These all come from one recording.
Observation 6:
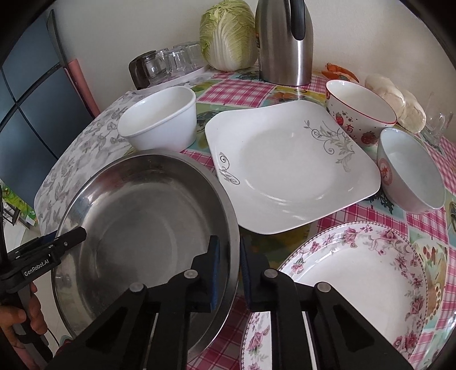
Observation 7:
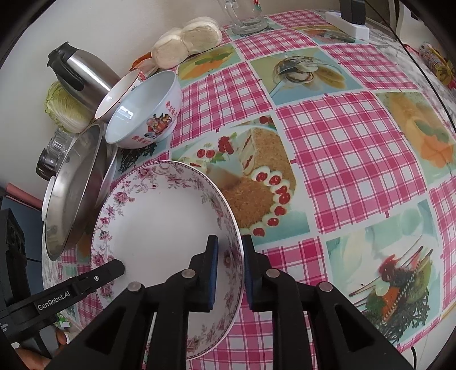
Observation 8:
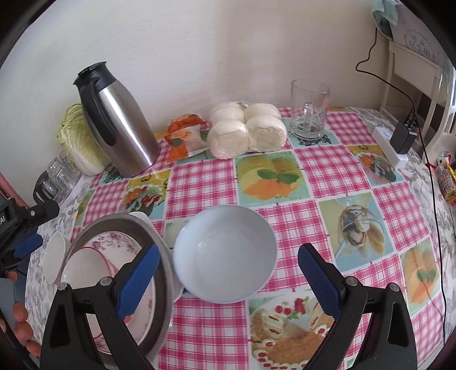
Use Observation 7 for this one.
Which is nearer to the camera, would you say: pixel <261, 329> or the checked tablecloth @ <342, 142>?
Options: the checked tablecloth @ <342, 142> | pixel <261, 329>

pixel <261, 329>

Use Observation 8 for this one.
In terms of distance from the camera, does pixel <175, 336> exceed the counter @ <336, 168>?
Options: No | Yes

No

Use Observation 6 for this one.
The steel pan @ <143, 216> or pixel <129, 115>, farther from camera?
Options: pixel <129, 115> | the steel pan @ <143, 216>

pixel <129, 115>

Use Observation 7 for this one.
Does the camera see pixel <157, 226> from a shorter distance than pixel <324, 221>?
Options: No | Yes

No

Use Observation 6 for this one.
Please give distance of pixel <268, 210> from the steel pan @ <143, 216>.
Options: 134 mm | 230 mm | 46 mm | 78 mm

134 mm

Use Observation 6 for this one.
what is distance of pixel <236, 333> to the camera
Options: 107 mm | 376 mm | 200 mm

107 mm

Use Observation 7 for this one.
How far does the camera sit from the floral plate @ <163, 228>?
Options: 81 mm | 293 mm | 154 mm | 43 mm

154 mm

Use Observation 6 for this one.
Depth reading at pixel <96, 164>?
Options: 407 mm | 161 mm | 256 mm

256 mm

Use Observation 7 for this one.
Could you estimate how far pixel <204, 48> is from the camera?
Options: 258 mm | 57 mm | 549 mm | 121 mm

258 mm

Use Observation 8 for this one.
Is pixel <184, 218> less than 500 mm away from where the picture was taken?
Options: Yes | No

Yes

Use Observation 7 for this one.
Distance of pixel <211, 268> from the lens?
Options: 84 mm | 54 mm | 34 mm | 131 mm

84 mm

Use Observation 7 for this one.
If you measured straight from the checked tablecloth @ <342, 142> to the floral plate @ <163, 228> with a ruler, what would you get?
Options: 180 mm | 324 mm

180 mm

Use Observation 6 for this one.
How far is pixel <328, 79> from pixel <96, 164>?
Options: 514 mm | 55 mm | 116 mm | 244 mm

514 mm

